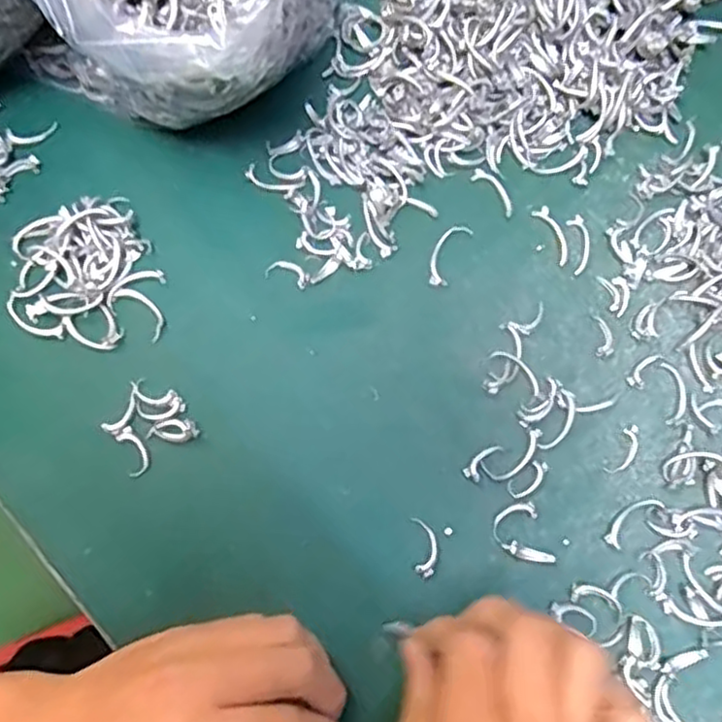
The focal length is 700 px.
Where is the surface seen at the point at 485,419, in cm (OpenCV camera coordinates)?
(5.7, 2.7, 32.2)

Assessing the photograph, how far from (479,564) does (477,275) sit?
0.136 meters

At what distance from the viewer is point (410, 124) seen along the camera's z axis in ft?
1.165

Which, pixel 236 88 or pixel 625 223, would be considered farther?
pixel 625 223

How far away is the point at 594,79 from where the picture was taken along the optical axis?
0.354 metres

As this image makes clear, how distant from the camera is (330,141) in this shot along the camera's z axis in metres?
0.356

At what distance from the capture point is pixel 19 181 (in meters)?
0.353

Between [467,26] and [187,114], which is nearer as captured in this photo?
[187,114]

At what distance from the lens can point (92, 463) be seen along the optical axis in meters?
0.317

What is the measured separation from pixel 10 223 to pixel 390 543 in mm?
243

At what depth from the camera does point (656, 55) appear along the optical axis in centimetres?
36.6

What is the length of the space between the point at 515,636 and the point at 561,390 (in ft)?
0.404

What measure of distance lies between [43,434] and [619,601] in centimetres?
26.7

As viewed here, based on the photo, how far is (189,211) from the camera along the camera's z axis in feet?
1.161

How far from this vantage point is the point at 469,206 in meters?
0.352

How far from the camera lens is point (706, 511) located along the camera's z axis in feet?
1.013

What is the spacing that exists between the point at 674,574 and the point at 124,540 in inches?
9.45

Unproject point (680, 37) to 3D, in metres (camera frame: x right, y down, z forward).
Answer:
(0.168, -0.170, 0.368)

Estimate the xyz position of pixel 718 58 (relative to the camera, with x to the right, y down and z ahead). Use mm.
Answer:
(189, -160, 371)

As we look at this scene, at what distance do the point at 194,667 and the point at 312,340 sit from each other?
0.496 ft
